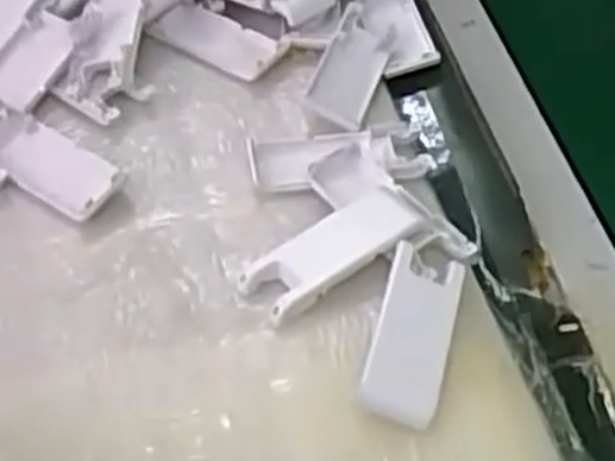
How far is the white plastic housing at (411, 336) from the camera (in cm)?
47.4
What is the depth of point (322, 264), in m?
0.494
